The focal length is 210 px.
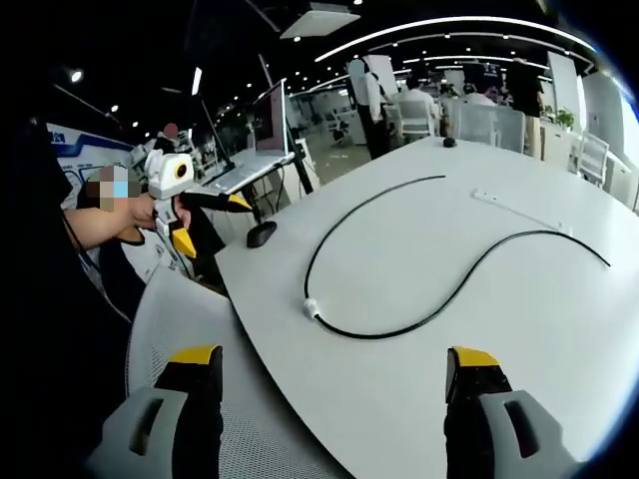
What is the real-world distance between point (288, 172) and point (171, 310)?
1.821 metres

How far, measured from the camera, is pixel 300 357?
0.258 metres

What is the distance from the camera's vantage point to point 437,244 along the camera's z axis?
0.350 m

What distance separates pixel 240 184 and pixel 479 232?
1.919 ft

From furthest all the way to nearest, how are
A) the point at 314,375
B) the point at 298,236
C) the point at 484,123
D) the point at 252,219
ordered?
the point at 252,219 > the point at 484,123 > the point at 298,236 > the point at 314,375

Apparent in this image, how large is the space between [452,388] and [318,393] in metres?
0.195

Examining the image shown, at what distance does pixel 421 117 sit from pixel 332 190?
2.293 metres

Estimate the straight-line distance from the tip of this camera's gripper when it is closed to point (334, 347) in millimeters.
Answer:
152

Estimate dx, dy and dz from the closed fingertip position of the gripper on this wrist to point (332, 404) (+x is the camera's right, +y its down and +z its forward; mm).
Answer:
(2, 121, 71)

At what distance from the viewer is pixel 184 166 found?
261 millimetres

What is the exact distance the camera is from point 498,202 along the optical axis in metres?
0.387

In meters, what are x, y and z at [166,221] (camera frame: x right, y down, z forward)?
(-0.244, -0.040, 0.249)

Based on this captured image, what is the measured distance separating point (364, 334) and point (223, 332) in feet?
0.770

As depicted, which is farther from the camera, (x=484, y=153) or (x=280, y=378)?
(x=484, y=153)

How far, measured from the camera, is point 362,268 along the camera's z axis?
14.16 inches

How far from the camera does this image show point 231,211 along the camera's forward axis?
0.345 metres

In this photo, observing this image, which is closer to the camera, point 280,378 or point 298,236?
point 280,378

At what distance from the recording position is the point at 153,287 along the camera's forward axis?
0.811 ft

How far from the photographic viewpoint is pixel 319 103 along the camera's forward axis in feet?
14.593

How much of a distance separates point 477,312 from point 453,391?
0.223 metres

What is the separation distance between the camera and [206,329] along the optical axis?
284 mm

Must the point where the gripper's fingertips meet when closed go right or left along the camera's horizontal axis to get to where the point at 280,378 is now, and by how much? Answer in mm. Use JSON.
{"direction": "left", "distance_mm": 68}

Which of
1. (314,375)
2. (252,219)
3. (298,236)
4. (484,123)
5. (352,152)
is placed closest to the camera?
(314,375)

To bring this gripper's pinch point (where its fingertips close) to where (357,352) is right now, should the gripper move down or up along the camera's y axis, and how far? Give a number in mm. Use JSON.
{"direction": "down", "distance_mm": 73}

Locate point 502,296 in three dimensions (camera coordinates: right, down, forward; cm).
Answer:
(25.7, 7.2, 22.6)

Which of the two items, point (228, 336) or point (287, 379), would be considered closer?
point (287, 379)

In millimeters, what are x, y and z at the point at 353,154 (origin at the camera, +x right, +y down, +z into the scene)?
(451, -1630, 3414)
